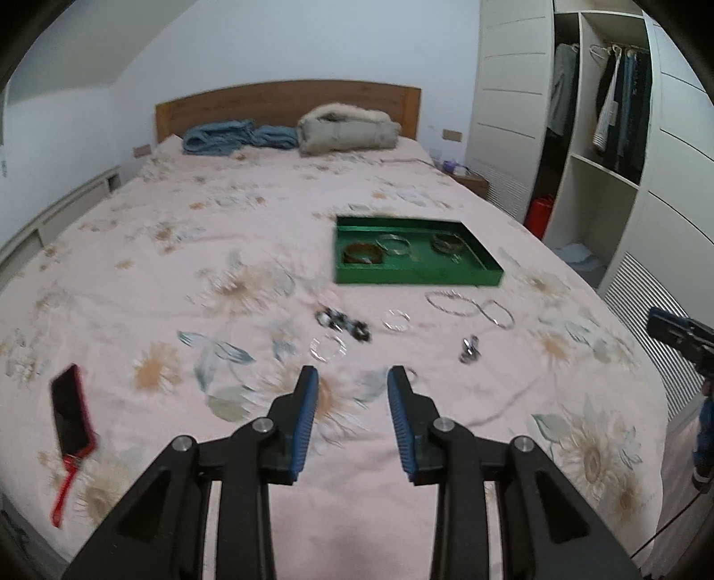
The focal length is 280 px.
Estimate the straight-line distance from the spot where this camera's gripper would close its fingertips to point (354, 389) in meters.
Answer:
0.167

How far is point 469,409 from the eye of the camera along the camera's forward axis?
272mm

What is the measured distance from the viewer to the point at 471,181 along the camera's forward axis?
1.601 m

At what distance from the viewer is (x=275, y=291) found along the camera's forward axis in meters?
0.404

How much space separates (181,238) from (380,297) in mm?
482

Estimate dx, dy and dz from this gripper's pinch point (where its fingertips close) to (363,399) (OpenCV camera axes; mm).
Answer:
(11, 70, 148)

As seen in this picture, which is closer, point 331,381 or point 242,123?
point 331,381

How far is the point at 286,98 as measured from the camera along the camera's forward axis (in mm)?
1390

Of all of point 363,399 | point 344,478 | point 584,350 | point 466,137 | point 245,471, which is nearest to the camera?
point 245,471

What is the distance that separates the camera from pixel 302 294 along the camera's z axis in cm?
40.6

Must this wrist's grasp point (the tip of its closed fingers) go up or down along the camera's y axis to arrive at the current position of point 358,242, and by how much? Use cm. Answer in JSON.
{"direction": "up", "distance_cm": 15.3}

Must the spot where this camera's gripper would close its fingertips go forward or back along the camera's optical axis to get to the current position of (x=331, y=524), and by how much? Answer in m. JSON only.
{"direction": "forward", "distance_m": 0.045}

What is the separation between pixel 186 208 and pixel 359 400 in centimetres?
77.9

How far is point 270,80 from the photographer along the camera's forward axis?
1310 mm

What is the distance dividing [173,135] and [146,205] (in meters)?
0.953

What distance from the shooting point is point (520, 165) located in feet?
4.338

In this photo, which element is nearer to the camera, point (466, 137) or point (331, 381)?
point (331, 381)

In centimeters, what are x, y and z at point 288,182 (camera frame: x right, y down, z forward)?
(-22.8, -42.0, 89.6)

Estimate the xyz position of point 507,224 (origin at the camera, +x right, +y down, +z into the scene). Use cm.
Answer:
(47.2, -23.2, 72.0)

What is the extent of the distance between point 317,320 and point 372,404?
0.142 meters

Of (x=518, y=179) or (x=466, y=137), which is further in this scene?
(x=466, y=137)

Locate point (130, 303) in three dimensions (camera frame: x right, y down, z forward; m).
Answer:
(-0.384, 0.004, 0.360)

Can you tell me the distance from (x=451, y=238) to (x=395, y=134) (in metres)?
1.051

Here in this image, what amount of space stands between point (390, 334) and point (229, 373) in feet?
0.679

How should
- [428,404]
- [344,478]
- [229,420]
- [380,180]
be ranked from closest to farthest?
[428,404], [344,478], [229,420], [380,180]

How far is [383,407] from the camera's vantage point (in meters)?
0.271

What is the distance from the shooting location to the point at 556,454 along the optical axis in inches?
8.48
